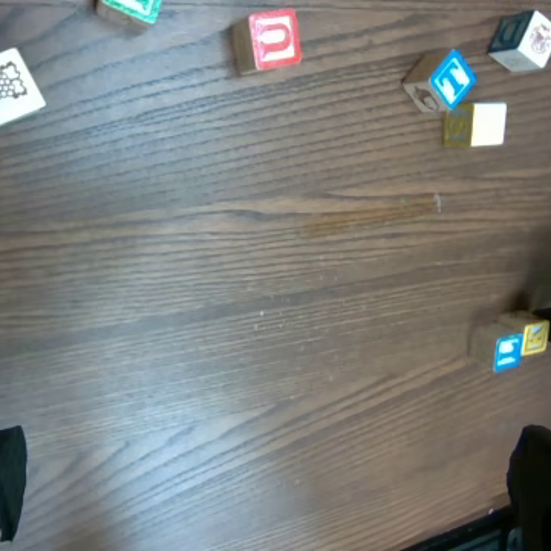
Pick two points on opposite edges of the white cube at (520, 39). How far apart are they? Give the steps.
Actual size ≈ 4.1 cm
Opposite edges: (499, 28), (550, 54)
Apparent size = √((550 − 499)² + (54 − 28)²) = 57 px
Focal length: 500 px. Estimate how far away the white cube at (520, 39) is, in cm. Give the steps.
Distance = focal length × actual size / apparent size = 500 × 4.1 / 57 = 36.0 cm
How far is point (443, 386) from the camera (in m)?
0.461
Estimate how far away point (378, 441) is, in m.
0.450
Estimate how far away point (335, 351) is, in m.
0.405
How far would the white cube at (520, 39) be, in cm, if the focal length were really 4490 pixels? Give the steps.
Distance = focal length × actual size / apparent size = 4490 × 4.1 / 57 = 323.0 cm
